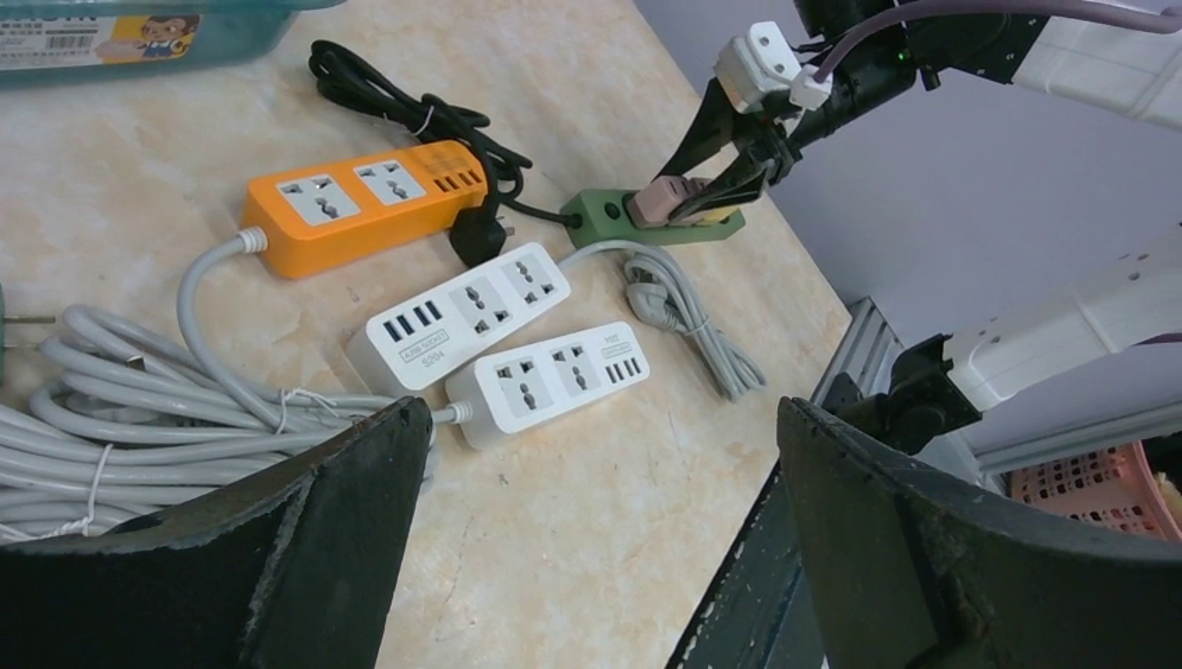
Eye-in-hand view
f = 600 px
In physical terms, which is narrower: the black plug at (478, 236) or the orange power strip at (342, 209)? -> the black plug
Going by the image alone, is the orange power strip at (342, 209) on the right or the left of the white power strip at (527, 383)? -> left
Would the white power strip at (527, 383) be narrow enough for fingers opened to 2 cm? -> no
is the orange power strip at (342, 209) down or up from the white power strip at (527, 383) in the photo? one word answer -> up
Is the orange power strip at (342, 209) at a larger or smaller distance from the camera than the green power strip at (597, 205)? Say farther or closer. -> closer
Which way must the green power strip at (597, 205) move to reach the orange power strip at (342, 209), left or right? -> left
